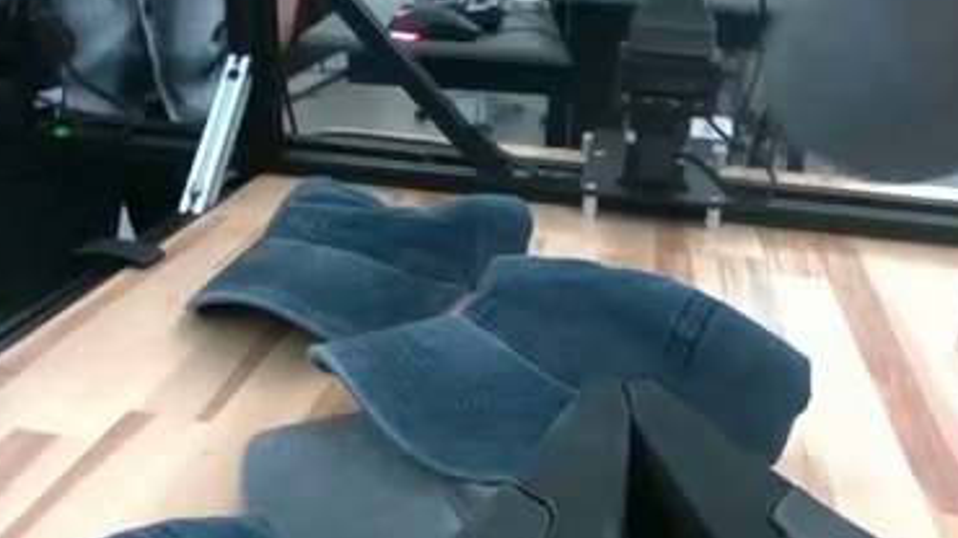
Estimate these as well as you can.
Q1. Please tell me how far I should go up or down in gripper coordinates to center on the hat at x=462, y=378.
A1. 11.7 cm down

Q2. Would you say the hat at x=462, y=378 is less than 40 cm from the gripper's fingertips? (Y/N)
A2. Y

